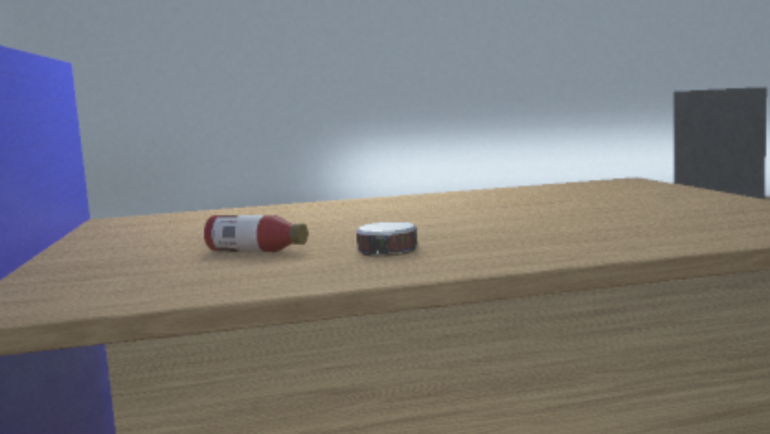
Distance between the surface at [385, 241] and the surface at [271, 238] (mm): 172
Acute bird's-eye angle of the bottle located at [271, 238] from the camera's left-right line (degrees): 24
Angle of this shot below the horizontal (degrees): 8
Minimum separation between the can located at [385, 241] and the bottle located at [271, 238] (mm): 77
